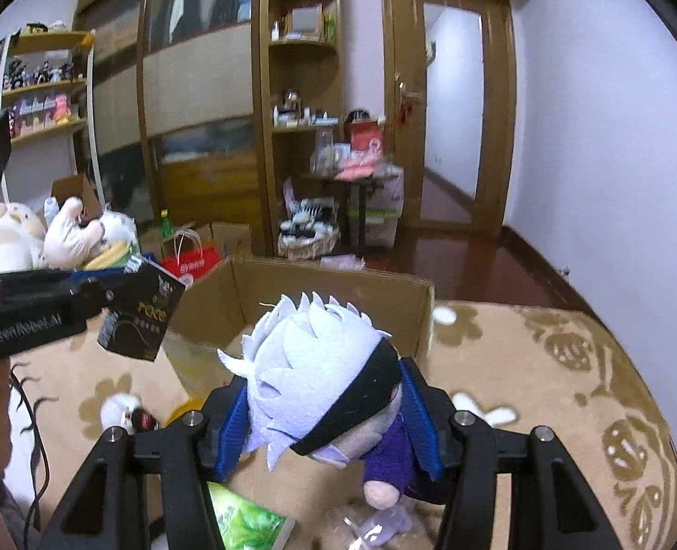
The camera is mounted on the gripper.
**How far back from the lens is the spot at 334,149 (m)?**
1.204 m

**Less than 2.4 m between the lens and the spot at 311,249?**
yes

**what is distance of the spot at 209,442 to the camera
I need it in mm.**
64 mm

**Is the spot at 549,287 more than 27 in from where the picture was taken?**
yes

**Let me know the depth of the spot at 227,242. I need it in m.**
1.121 m

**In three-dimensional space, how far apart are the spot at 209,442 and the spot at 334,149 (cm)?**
129.4 cm

